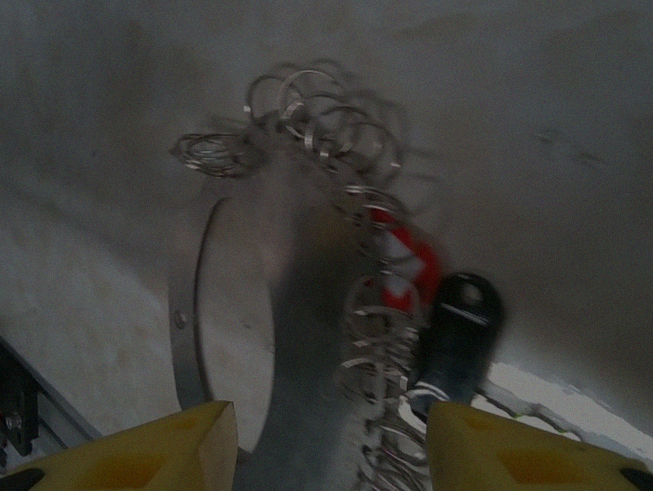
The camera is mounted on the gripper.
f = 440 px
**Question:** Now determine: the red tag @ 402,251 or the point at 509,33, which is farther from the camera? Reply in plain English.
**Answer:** the red tag @ 402,251

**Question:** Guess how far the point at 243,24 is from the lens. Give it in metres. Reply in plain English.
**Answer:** Somewhere near 0.165 m.

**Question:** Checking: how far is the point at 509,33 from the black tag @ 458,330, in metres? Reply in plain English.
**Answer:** The distance is about 0.080 m.

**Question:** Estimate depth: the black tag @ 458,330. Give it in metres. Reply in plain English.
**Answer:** Approximately 0.127 m.

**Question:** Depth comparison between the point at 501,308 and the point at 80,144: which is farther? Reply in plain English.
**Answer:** The farther one is the point at 80,144.

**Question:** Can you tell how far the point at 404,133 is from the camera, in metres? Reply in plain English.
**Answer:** Around 0.132 m.

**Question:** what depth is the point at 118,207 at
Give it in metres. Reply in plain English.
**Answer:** The camera is 0.233 m from the point at 118,207.

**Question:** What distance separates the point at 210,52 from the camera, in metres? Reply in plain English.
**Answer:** Roughly 0.177 m.

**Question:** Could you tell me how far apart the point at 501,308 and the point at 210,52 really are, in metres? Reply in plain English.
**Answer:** I'd say 0.146 m.

